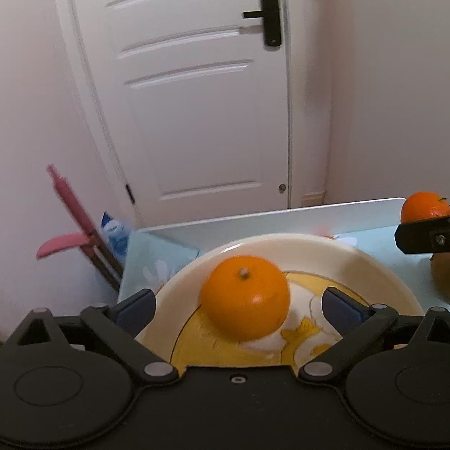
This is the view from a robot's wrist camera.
**Question:** Hey, quick question: would the orange seen at 245,296 be narrow enough for the gripper if the fingers open to 9 centimetres?
[a] No
[b] Yes
**Answer:** b

**Question:** In camera-relative terms, what left/right, up/down and forward/back movement carries the plate seen at 180,334 to the position of the orange seen at 245,296?
[a] right: 4.7 centimetres, up: 3.7 centimetres and back: 2.7 centimetres
[b] left: 4.7 centimetres, down: 3.7 centimetres and back: 2.7 centimetres
[c] right: 4.7 centimetres, down: 3.7 centimetres and back: 2.7 centimetres
[d] left: 4.7 centimetres, up: 3.7 centimetres and back: 2.7 centimetres
**Answer:** a

